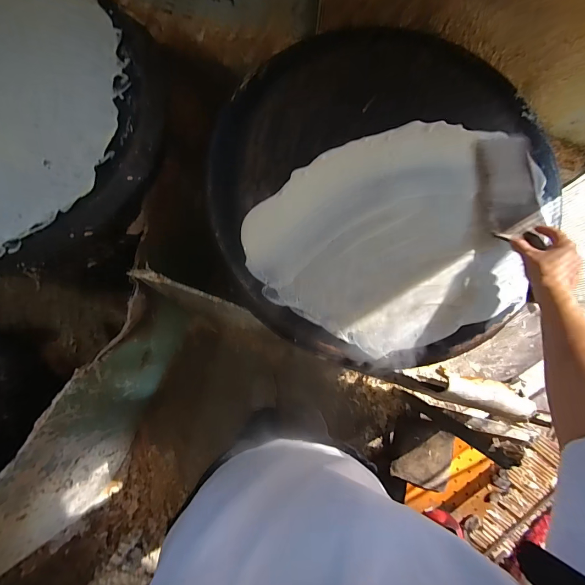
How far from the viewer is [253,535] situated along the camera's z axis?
9.85 inches

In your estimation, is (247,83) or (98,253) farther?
(98,253)

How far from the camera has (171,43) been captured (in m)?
0.88

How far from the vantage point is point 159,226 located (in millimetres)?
760

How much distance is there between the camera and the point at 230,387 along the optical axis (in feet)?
4.05

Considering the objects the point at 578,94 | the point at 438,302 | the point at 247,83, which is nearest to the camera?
the point at 438,302

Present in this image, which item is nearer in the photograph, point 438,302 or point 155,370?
point 438,302

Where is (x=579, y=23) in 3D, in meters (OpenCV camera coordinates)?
(0.543, -0.508, 0.615)

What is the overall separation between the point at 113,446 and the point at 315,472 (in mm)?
942

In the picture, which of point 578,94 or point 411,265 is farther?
point 578,94

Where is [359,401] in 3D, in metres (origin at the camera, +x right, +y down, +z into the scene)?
(0.253, 0.410, 1.237)

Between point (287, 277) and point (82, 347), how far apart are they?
29.75 inches

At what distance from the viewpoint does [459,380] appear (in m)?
0.68

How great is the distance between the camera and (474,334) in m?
0.55

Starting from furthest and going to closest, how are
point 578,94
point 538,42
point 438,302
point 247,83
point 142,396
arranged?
point 142,396, point 578,94, point 538,42, point 247,83, point 438,302

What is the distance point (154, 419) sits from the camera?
3.913ft

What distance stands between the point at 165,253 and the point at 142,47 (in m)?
0.41

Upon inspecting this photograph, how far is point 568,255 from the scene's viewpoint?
454 millimetres

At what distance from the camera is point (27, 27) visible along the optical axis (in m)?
0.58

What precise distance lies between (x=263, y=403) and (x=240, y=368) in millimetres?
155

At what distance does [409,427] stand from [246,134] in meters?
0.94

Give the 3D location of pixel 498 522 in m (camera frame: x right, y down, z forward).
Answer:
(0.357, 0.398, 0.566)

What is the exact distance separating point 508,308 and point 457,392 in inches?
7.80
